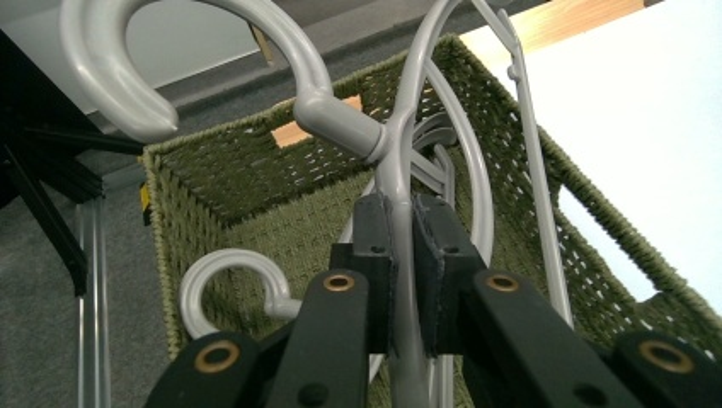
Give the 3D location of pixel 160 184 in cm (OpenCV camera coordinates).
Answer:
(-14.2, -1.3, 26.3)

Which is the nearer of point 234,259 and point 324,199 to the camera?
point 234,259

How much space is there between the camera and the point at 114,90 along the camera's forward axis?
0.328 feet

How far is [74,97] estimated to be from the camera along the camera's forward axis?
1.074 metres

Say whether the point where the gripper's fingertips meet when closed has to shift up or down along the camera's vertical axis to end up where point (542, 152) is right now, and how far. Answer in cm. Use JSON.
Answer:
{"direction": "up", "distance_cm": 4.0}

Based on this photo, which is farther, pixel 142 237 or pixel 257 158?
pixel 142 237

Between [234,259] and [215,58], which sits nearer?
[234,259]

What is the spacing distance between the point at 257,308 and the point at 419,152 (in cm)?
20.5

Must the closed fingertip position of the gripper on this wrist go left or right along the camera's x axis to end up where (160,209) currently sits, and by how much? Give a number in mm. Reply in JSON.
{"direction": "left", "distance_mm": 144}

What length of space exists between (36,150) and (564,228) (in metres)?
1.257

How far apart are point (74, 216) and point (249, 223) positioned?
1150 millimetres

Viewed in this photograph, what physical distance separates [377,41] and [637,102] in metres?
1.210

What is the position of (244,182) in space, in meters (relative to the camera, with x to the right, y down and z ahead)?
(-0.104, -0.018, 0.332)

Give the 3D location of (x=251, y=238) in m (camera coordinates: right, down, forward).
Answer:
(-0.102, 0.034, 0.347)

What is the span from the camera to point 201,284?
0.743 ft

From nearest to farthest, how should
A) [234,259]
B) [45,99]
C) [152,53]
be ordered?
[234,259] < [45,99] < [152,53]

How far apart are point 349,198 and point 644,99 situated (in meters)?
0.326

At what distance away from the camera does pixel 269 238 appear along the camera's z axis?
0.345 metres

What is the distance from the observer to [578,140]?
1.204ft

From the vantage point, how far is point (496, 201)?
13.11 inches

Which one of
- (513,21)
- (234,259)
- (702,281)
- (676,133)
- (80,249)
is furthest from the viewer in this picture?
(80,249)

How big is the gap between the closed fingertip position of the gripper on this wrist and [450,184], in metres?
0.232

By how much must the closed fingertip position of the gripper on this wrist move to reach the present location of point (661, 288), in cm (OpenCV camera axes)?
(14.6, 3.8, 7.7)

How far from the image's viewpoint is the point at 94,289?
1.031 metres

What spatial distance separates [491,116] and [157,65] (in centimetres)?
127.8

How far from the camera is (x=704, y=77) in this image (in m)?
0.388

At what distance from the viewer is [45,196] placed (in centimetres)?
97.9
